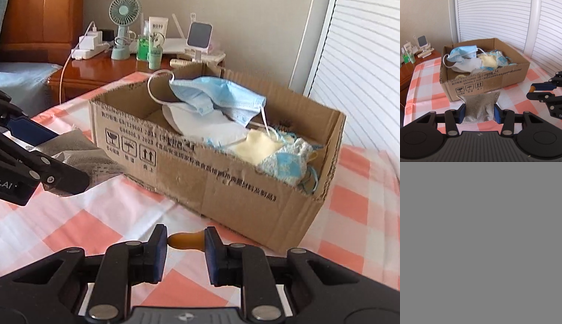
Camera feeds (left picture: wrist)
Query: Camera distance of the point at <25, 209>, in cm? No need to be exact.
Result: around 24 cm
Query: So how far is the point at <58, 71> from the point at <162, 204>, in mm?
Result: around 625 mm
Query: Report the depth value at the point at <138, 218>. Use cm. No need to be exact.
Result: around 26 cm
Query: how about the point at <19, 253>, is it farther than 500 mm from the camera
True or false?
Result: false
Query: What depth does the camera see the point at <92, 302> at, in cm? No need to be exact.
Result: around 6 cm
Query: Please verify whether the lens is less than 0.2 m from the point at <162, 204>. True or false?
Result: false
